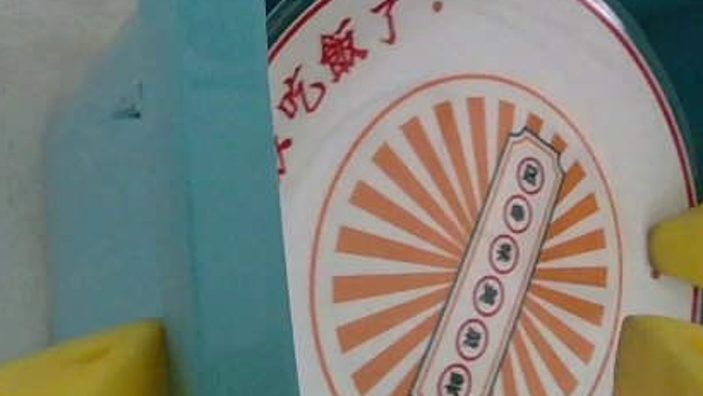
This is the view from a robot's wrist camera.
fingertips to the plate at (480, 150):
10 cm
